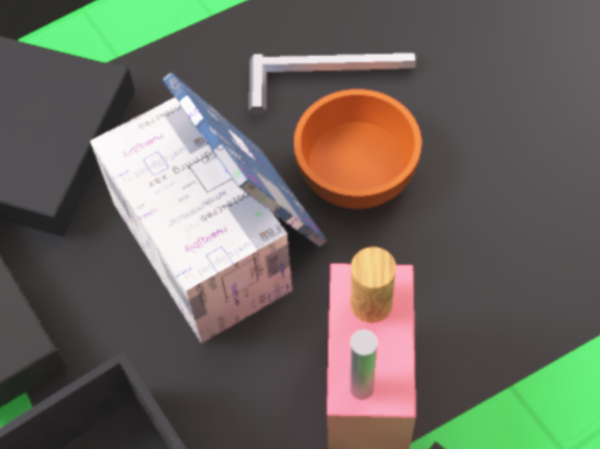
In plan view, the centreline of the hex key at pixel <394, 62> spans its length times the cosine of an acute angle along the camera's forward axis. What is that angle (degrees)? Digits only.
87
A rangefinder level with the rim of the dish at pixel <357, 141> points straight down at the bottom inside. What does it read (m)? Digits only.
0.018
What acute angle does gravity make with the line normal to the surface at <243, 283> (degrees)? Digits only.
90
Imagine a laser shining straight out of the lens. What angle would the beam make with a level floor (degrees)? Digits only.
61
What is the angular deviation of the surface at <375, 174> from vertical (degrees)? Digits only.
90
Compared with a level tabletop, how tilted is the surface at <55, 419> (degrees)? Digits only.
90
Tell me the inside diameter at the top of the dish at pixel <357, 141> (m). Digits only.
0.054
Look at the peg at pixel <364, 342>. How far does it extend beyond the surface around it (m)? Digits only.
0.045
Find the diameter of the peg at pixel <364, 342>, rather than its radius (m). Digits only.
0.009
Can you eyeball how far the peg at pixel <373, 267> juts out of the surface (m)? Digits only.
0.032
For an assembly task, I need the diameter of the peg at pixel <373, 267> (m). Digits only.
0.016
